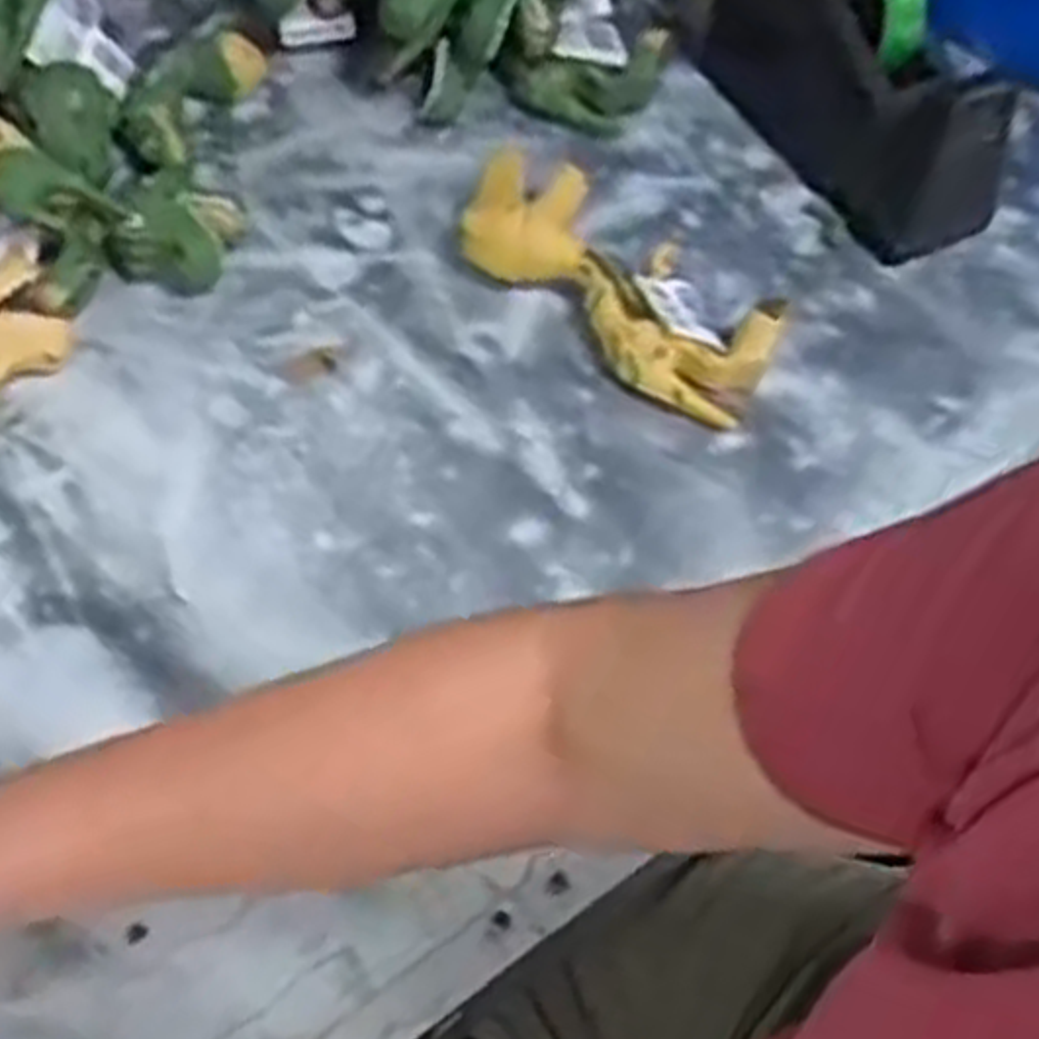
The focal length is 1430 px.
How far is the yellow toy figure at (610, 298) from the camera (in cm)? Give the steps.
Edges: (473, 194), (760, 381)
True size ≈ 18.9 cm
Size in pixels = sqrt((760 - 473)^2 + (381 - 194)^2) = 343 px
Depth = focal length * true size / size in pixels = 1430 * 18.9 / 343 = 78.8 cm
